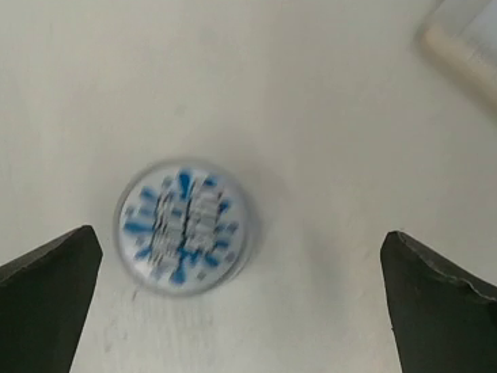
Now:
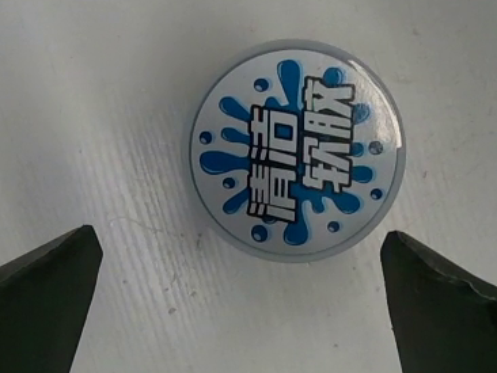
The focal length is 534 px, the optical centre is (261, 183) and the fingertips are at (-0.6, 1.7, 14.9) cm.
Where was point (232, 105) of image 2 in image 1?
[147, 194]
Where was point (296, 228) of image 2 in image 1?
[178, 275]
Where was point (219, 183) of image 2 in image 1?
[133, 243]
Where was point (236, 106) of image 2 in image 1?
[150, 195]
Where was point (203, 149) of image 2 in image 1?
[126, 221]
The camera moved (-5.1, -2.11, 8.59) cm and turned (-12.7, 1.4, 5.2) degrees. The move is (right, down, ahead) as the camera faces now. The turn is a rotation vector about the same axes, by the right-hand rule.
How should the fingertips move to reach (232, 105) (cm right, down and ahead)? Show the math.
Same point in image 1: (147, 194)
Lens distortion: small
Corrected for the turn = (147, 194) rotated by (12.7, -1.4, -5.2) degrees = (127, 85)
Shift in x = 127 − 232 = -105 px
Pixels from centre = 127 − 261 = -134 px
Depth = (focal length × move right − pixels from centre × move ahead) / shift = (534 × (-5.1) − (-134) × 8.59) / (-105) = (-2723.4 − (-1151.06)) / (-105) = -1572.34 / (-105) = 15.0 cm
Right of the camera = (x − centre x) × depth / focal length = (232 − 261) × 15.0 / 534 = -0.8 cm
Down from the camera = (y − centre y) × depth / focal length = (105 − 183) × 15.0 / 534 = -2.2 cm
Offset = (right, down, depth) − fingertips = (-0.8, -2.2, 15.0) − (-0.6, 1.7, 14.9) = (-0.2, -3.9, 0.1) cm
Between the fingers? no
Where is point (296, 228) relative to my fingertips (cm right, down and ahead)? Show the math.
Same point in image 1: (178, 275)
Lens distortion: small
Corrected for the turn = (178, 275) rotated by (12.7, -1.4, -5.2) degrees = (169, 164)
Shift in x = 169 − 296 = -127 px
Pixels from centre = 169 − 261 = -92 px
Depth = (focal length × move right − pixels from centre × move ahead) / shift = (534 × (-5.1) − (-92) × 8.59) / (-127) = (-2723.4 − (-790.28)) / (-127) = -1933.12 / (-127) = 15.2 cm
Right of the camera = (x − centre x) × depth / focal length = (296 − 261) × 15.2 / 534 = 1.0 cm
Down from the camera = (y − centre y) × depth / focal length = (228 − 183) × 15.2 / 534 = 1.3 cm
Offset = (right, down, depth) − fingertips = (1.0, 1.3, 15.2) − (-0.6, 1.7, 14.9) = (1.6, -0.4, 0.3) cm
Between the fingers? yes
